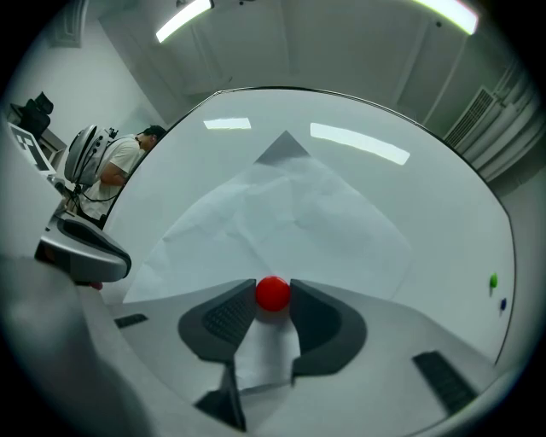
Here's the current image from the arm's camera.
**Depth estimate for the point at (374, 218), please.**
around 111 mm

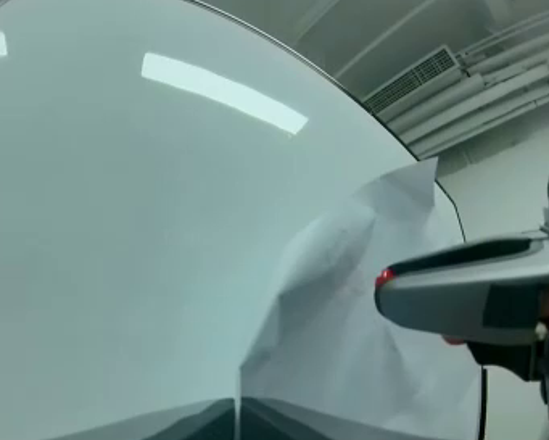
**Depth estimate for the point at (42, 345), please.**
around 77 mm

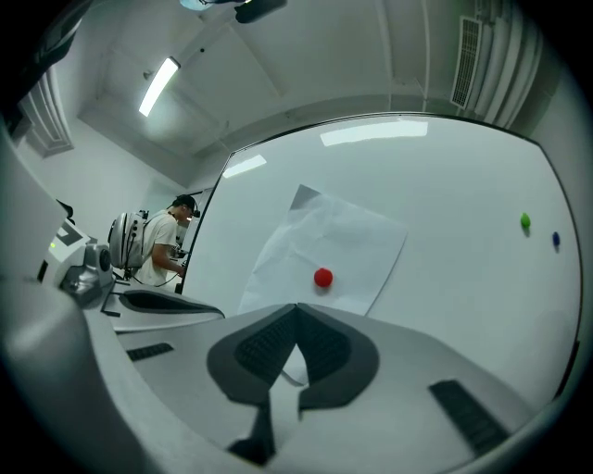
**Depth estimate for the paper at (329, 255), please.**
around 221 mm

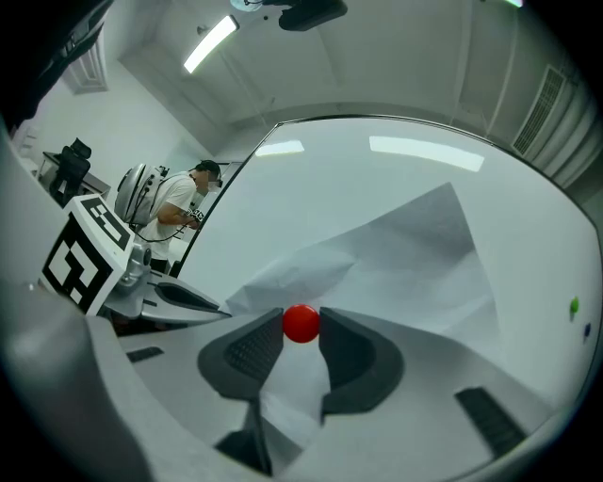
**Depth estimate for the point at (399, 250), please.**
around 156 mm

